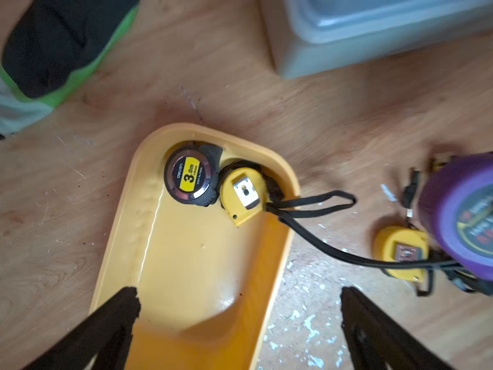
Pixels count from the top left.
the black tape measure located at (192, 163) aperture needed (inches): 2.3
